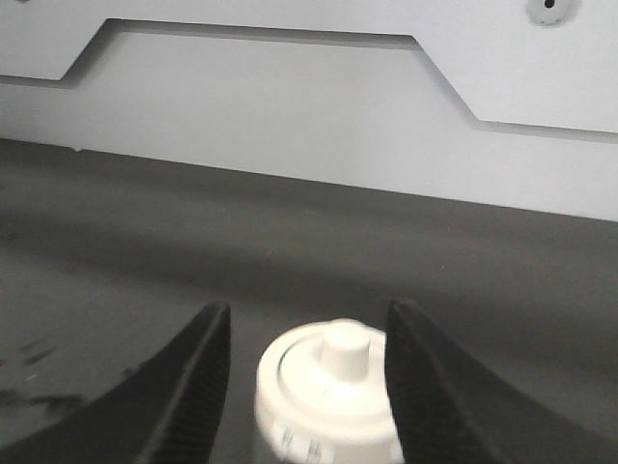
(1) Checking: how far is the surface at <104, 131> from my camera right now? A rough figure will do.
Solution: Somewhere near 91 cm.
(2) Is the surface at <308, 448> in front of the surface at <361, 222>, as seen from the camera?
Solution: yes
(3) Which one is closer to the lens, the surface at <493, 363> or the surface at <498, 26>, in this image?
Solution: Looks like the surface at <493, 363>.
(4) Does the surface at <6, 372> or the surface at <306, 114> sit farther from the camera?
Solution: I'd go with the surface at <306, 114>.
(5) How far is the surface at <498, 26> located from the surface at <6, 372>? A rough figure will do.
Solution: Close to 66 cm.
